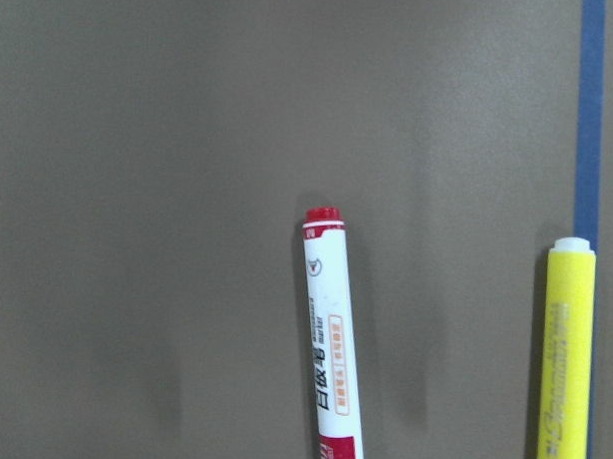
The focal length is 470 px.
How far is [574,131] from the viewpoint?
0.191 metres

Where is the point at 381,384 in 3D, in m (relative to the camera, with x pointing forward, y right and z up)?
(0.177, 0.029, -0.059)

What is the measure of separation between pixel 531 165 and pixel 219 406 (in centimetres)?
15.4

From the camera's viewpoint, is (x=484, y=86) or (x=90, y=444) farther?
(x=484, y=86)

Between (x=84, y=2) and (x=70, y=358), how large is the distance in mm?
144

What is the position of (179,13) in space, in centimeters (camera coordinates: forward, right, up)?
(19.2, -5.3, 9.0)

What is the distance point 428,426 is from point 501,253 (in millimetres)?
72

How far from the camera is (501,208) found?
0.610 feet

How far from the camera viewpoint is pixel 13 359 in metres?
0.174

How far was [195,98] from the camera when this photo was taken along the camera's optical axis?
18.8 centimetres

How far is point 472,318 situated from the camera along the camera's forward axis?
0.181 m

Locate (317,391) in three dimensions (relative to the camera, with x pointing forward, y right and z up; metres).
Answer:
(0.170, 0.004, -0.059)

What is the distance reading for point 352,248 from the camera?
18.3cm

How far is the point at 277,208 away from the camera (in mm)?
184

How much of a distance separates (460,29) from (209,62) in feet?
0.344

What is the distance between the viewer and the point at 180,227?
18.2 cm

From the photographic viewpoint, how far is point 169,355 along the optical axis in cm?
17.6

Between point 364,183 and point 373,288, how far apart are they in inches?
1.63

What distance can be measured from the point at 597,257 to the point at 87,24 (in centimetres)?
22.6
